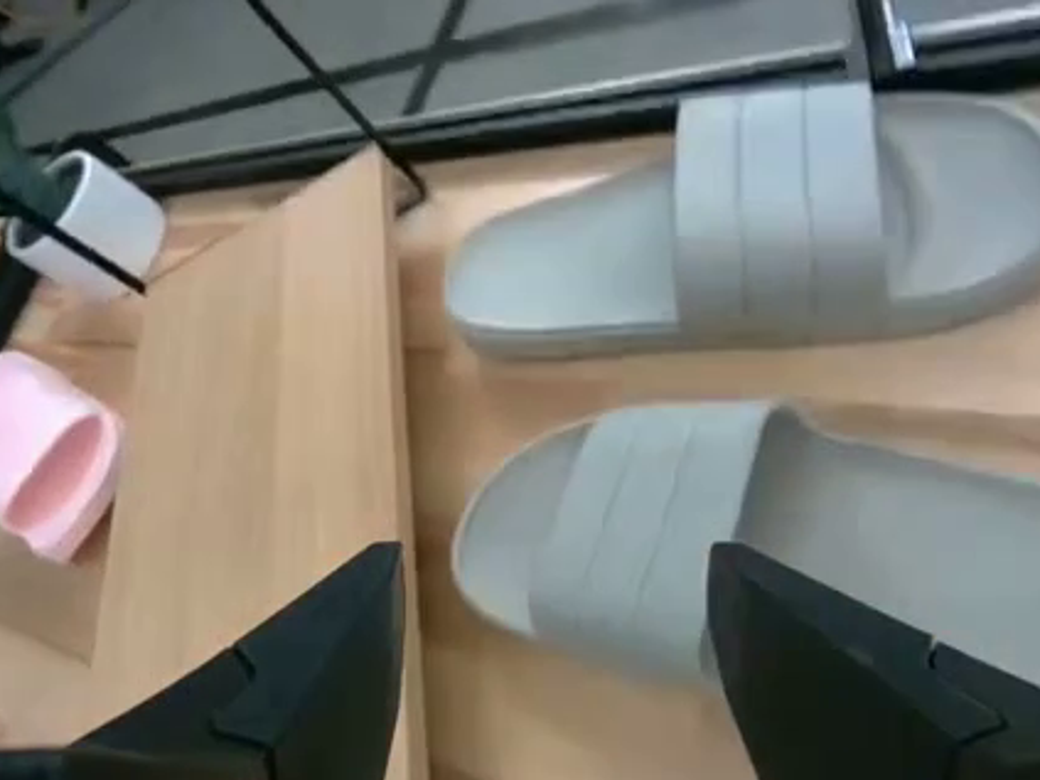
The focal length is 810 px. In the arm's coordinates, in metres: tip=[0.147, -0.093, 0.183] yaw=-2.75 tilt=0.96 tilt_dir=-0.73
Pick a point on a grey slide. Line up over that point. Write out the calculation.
Grey slide: at (851, 217)
Where the gripper would land: (853, 732)
Offset right in the image ≈ 0.037 m
Offset up in the image ≈ 0.161 m
Image right, in the arm's axes = (cos(yaw), sin(yaw)) = (cos(-2.75), sin(-2.75)) = (-0.924, -0.382)
Image up, in the arm's axes = (-sin(yaw), cos(yaw)) = (0.382, -0.924)
Move = offset right × image right + offset up × image up = 0.037 × (-0.924, -0.382) + 0.161 × (0.382, -0.924) = (0.027, -0.163) m
Target = tip + move = (0.147, -0.093) + (0.027, -0.163) = (0.174, -0.256) m
Distance to move = √(0.027² + (-0.163)²) = 0.165 m
Lined up already (within 0.02 m)? 0.165 ≥ 0.02, so no
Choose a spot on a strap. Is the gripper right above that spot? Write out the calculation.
Strap: at (665, 463)
Where the gripper would land: (853, 732)
Offset right in the image ≈ -0.036 m
Offset up in the image ≈ 0.083 m
Image right, in the arm's axes = (cos(yaw), sin(yaw)) = (cos(-2.75), sin(-2.75)) = (-0.924, -0.382)
Image up, in the arm's axes = (-sin(yaw), cos(yaw)) = (0.382, -0.924)
Move = offset right × image right + offset up × image up = -0.036 × (-0.924, -0.382) + 0.083 × (0.382, -0.924) = (0.065, -0.063) m
Target = tip + move = (0.147, -0.093) + (0.065, -0.063) = (0.212, -0.156) m
Distance to move = √(0.065² + (-0.063)²) = 0.091 m
Lined up (within 0.02 m)? 0.091 ≥ 0.02, so no
